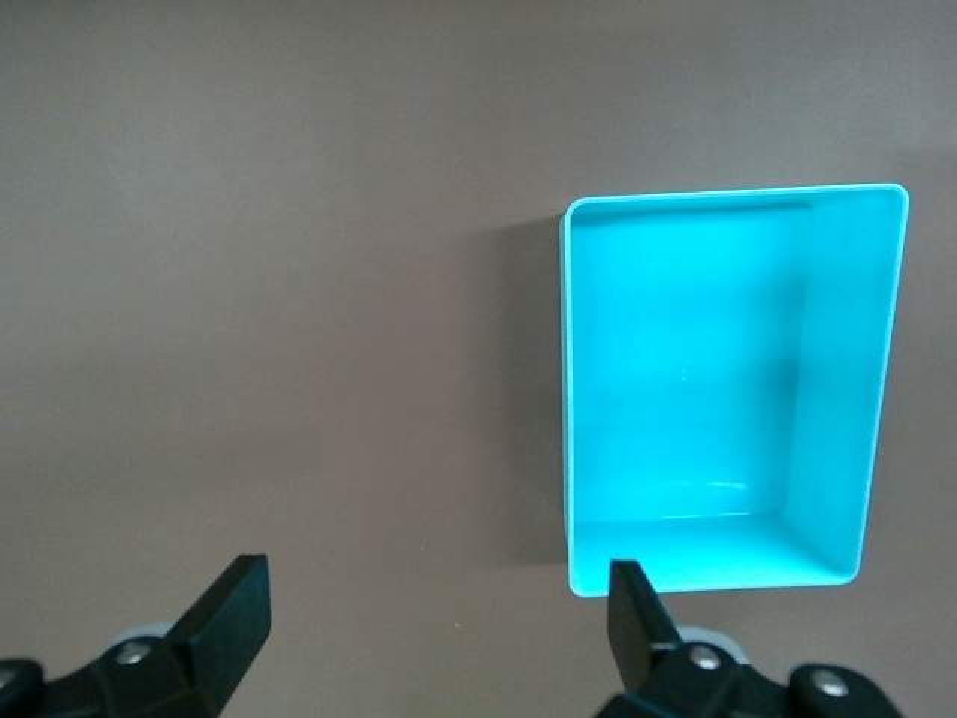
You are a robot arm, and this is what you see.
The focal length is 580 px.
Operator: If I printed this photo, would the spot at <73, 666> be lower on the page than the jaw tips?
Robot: Yes
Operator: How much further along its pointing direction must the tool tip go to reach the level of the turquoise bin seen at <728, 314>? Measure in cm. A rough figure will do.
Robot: 36 centimeters
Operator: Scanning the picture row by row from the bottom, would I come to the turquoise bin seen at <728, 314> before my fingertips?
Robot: No
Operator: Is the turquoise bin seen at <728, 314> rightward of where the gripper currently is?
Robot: Yes
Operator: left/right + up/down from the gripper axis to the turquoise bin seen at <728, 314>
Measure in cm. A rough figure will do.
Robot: Right by 24 centimeters; up by 6 centimeters
